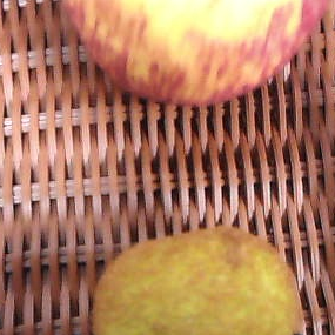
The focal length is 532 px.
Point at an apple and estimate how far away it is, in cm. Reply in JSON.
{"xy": [196, 13], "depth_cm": 11.7}
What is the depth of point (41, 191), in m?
0.166
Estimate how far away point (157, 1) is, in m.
0.117
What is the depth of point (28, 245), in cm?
16.5
